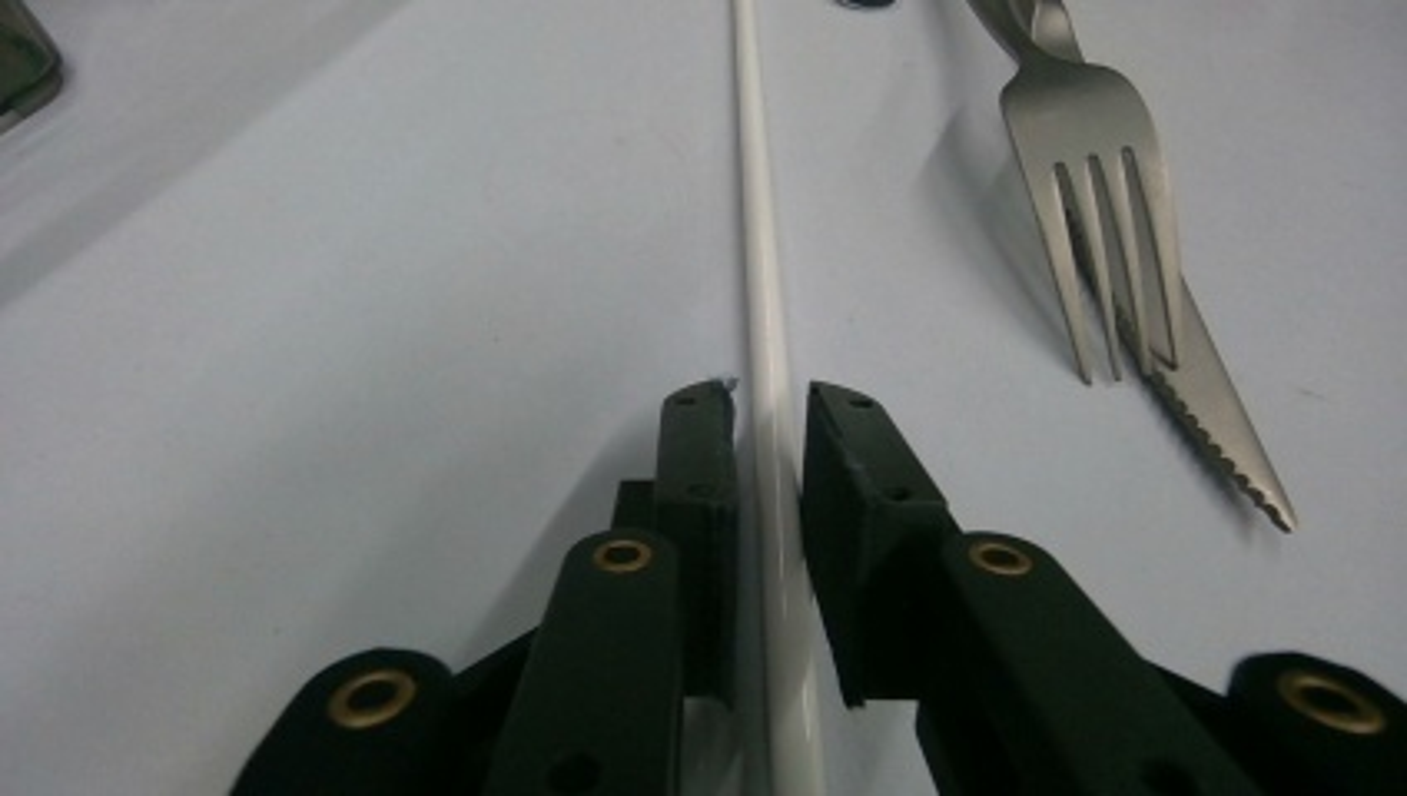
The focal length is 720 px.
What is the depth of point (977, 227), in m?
0.147
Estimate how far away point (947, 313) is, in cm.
13.6
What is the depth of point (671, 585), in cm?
6.5
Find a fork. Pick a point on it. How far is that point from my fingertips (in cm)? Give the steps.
Where the fingertips would meet: at (765, 446), depth ≈ 11.4 cm
Fork: at (1086, 147), depth ≈ 12.7 cm
Forward = object depth − fingertip depth = 12.7 − 11.4 = 1.3 cm
Right of the fingertips ≈ 5.9 cm
Down from the fingertips ≈ -5.2 cm
Total distance = √(forward² + right² + down²) = √(1.3² + 5.9² + (-5.2)²) = 8.0 cm
